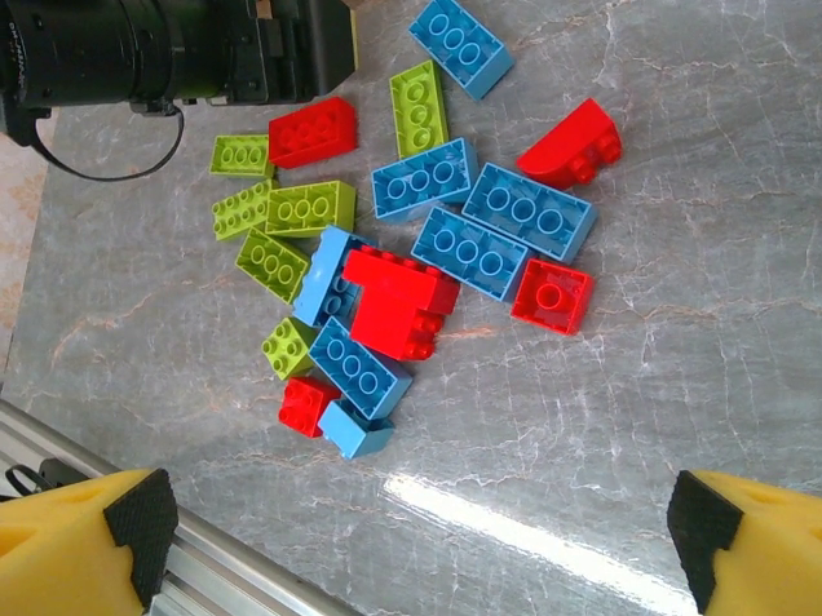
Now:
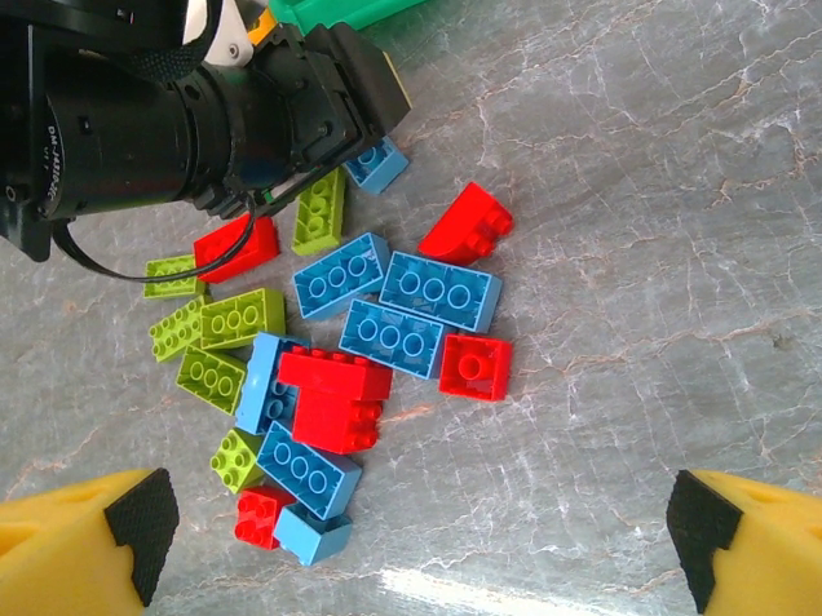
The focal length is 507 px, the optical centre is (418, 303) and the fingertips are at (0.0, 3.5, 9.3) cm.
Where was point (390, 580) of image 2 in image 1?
[424, 486]
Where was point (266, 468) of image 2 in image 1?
[318, 360]
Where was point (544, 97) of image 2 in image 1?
[688, 13]
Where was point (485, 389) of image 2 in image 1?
[557, 321]
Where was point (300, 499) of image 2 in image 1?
[348, 396]
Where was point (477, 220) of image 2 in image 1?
[588, 142]
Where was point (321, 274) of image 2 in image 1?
[402, 175]
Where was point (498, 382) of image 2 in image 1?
[575, 317]
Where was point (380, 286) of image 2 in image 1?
[465, 197]
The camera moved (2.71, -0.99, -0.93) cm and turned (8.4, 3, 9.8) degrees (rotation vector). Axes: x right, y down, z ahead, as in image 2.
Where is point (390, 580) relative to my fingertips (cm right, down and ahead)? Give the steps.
Match in image 1: (424, 486)
Lens distortion: small
Corrected for the turn = (424, 486) rotated by (-8.4, -3, -9.8) degrees = (437, 573)
Shift in x = 437 - 390 = 47 px
Pixels from centre = 437 - 418 = 19 px
Depth = (focal length * move right - pixels from centre * move ahead) / shift = (507 * 2.71 - 19 * (-0.93)) / 47 = (1373.97 - (-17.67)) / 47 = 1391.64 / 47 = 29.6 cm
Right of the camera ≈ -1.6 cm
Down from the camera ≈ 16.4 cm
From the fingertips = (right, down, depth) - fingertips = (-1.6, 16.4, 29.6) - (0.0, 3.5, 9.3) = (-1.6, 12.9, 20.3) cm
If I closed now, would that point be between the fingertips? no
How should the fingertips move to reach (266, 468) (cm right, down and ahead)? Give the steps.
Match in image 1: (318, 360)
Lens distortion: small
Corrected for the turn = (318, 360) rotated by (-8.4, -3, -9.8) degrees = (305, 457)
Shift in x = 305 - 266 = 39 px
Pixels from centre = 305 - 418 = -113 px
Depth = (focal length * move right - pixels from centre * move ahead) / shift = (507 * 2.71 - (-113) * (-0.93)) / 39 = (1373.97 - 105.09) / 39 = 1268.88 / 39 = 32.5 cm
Right of the camera = (x - centre x) * depth / focal length = (266 - 418) * 32.5 / 507 = -9.7 cm
Down from the camera = (y - centre y) * depth / focal length = (468 - 303) * 32.5 / 507 = 10.6 cm
From the fingertips = (right, down, depth) - fingertips = (-9.7, 10.6, 32.5) - (0.0, 3.5, 9.3) = (-9.7, 7.1, 23.2) cm
If I closed now, would that point be between the fingertips? no
